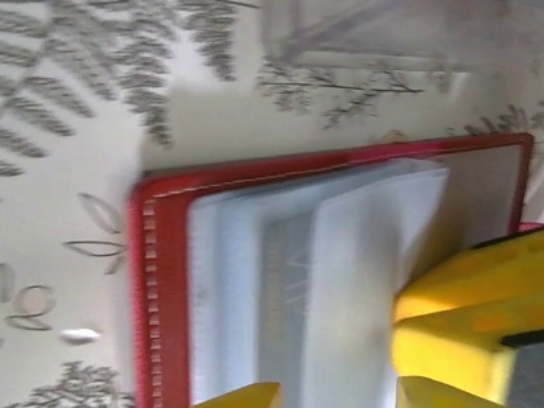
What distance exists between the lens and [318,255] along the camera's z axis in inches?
4.96

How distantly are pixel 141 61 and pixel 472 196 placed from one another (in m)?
0.124

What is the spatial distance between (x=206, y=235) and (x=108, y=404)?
0.042m

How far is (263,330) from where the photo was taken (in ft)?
0.394

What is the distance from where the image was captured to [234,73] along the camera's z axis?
110mm

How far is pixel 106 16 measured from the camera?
0.302 ft

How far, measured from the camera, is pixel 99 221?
100 millimetres

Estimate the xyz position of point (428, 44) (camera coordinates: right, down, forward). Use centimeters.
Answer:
(4.5, -4.6, 14.4)

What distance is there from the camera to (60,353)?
0.335 ft

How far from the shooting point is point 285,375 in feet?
0.423

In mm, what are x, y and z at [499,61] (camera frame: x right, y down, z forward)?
(80, -50, 173)

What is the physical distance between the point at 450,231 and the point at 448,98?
4.5 centimetres

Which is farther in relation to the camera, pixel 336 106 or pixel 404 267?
pixel 404 267

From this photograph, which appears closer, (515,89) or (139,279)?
(139,279)

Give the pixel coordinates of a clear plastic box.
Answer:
[367, 36]

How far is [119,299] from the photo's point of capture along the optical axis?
107mm

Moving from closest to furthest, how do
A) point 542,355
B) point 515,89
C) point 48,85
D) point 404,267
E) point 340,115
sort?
point 48,85 → point 542,355 → point 340,115 → point 404,267 → point 515,89

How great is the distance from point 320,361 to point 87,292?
2.53 inches
